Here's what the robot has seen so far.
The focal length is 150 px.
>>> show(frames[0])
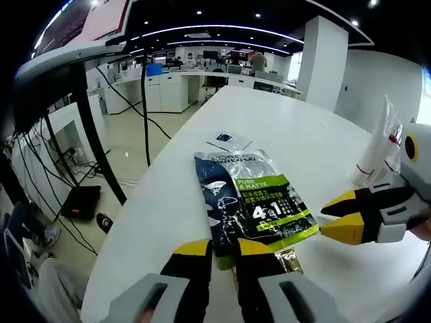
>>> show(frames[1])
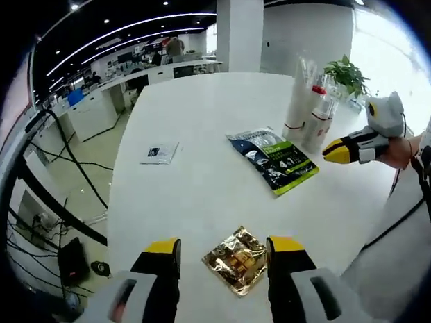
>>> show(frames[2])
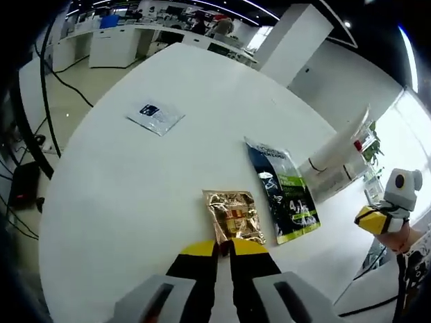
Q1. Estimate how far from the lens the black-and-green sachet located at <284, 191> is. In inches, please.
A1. 7.2 in

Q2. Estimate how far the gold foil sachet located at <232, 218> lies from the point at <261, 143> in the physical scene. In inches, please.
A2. 6.0 in

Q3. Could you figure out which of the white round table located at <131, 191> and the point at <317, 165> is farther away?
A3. The point at <317, 165>

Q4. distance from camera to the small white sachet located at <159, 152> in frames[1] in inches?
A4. 10.5 in

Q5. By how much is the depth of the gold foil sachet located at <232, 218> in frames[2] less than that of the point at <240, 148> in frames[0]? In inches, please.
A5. 5.0 in

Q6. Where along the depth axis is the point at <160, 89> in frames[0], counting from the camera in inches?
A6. 84.7 in

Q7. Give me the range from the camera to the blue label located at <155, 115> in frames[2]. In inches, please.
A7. 7.1 in

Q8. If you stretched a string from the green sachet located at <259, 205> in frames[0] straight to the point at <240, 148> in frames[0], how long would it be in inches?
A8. 4.6 in

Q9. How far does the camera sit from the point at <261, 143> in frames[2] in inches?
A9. 9.1 in

